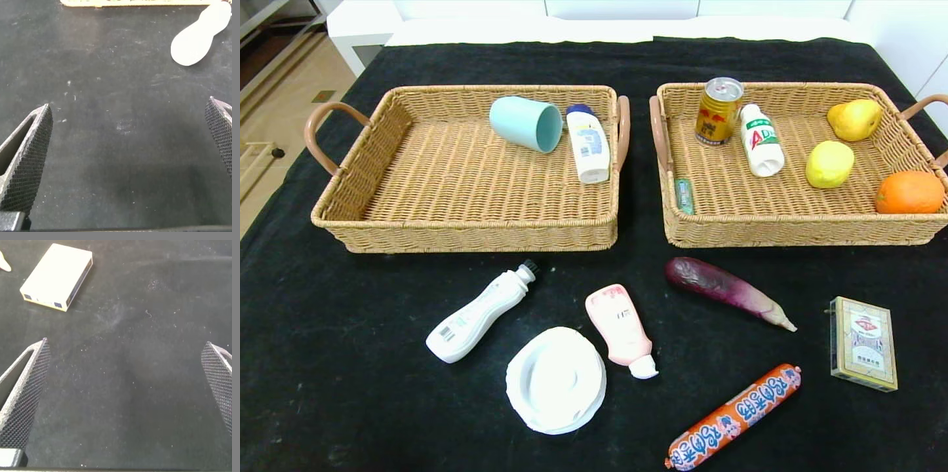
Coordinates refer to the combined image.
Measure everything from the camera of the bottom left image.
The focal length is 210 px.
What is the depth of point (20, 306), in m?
0.27
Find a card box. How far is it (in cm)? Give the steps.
Pixel: (58, 277)
Opposite edges: (37, 264), (79, 288)
Apparent size = √((79 - 37)² + (288 - 264)²) = 48 px
Actual size ≈ 6.4 cm
Distance = focal length × actual size / apparent size = 210 × 6.4 / 48 = 28.0 cm
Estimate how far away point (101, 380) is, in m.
0.22
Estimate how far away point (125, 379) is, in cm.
22.0
